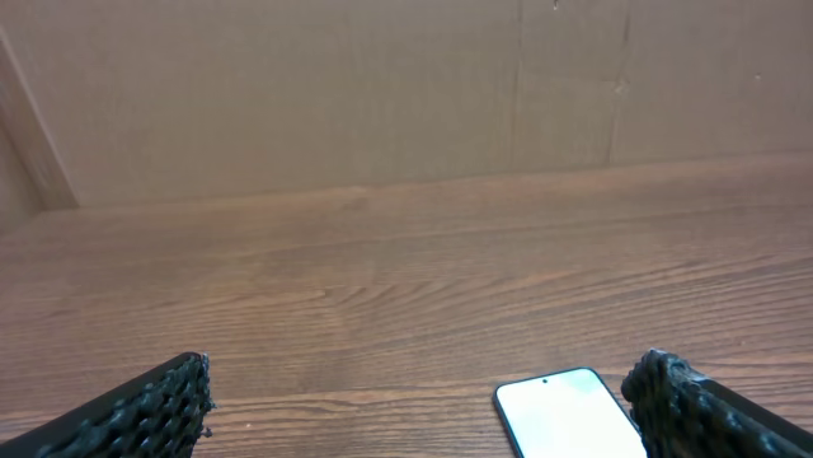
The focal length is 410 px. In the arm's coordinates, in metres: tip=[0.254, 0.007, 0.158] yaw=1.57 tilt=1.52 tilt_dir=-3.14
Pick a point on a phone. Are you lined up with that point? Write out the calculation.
Phone: pixel (565, 420)
Where the gripper would land, going straight down: below the picture
Gap right in the picture: about 0.092 m
Gap up in the picture: about 0.102 m
Picture right, in the arm's axes = (cos(yaw), sin(yaw)) = (cos(1.57), sin(1.57)) = (0.001, 1.000)
Picture up, in the arm's axes = (-sin(yaw), cos(yaw)) = (-1.000, 0.001)
Move = gap right * picture right + gap up * picture up = 0.092 * (0.001, 1.000) + 0.102 * (-1.000, 0.001) = (-0.102, 0.092) m
New position = tip + move = (0.254, 0.007) + (-0.102, 0.092) = (0.152, 0.099) m
Distance to move = sqrt((-0.102)^2 + 0.092^2) = 0.137 m
Lined up (within 0.02 m)? 0.137 >= 0.02, so no
